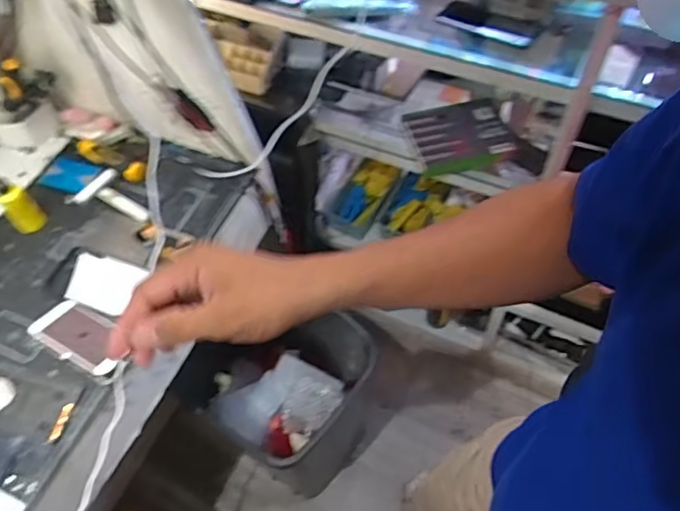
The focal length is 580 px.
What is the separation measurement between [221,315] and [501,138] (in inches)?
33.96

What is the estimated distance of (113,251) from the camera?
0.846 m

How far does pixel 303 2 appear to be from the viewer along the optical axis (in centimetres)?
101.7

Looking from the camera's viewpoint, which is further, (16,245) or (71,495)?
(16,245)

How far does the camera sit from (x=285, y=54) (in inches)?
52.46

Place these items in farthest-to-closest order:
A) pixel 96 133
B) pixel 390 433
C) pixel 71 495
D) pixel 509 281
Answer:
pixel 390 433 → pixel 96 133 → pixel 71 495 → pixel 509 281

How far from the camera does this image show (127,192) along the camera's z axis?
90.6cm

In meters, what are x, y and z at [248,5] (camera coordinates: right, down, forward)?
(-0.158, -0.432, 1.003)

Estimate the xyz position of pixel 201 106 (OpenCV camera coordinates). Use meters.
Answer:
(-0.201, -0.215, 0.837)

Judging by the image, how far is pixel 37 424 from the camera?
28.82 inches

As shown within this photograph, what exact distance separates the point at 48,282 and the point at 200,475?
0.778 meters

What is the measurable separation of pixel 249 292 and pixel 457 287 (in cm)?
17.1

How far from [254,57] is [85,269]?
2.095 feet

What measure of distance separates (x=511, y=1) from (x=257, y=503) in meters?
1.203

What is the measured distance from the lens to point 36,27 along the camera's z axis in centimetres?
83.3

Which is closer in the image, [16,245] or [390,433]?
[16,245]

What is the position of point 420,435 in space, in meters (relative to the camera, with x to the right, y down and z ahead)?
(0.200, 0.446, 1.435)

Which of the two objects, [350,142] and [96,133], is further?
[350,142]

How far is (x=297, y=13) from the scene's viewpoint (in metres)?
0.997

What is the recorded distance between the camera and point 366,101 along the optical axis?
5.391ft

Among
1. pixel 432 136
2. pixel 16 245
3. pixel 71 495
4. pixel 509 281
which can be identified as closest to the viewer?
pixel 509 281

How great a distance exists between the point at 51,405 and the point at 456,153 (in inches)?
31.07

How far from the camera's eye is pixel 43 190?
923 mm
